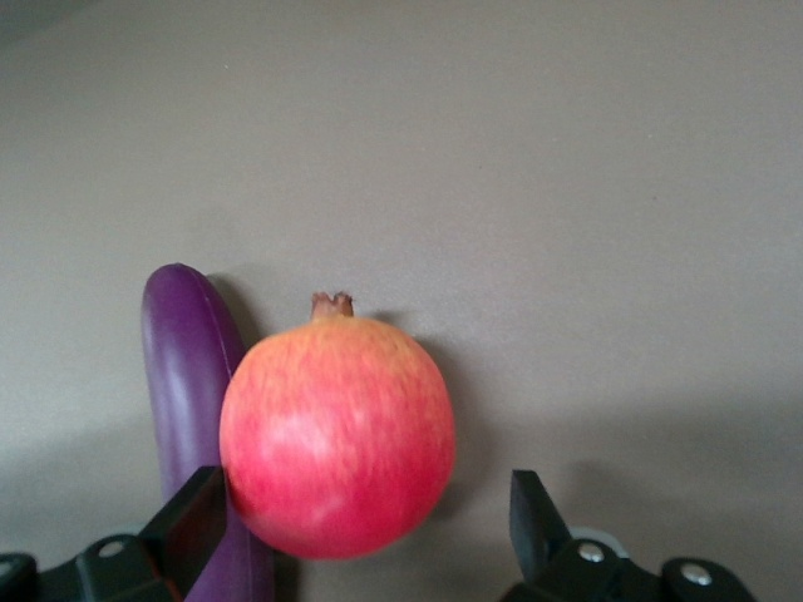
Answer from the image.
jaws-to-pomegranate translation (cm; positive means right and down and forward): [-1, -3, -2]
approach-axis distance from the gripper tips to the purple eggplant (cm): 3
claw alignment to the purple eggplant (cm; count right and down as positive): [-7, -4]
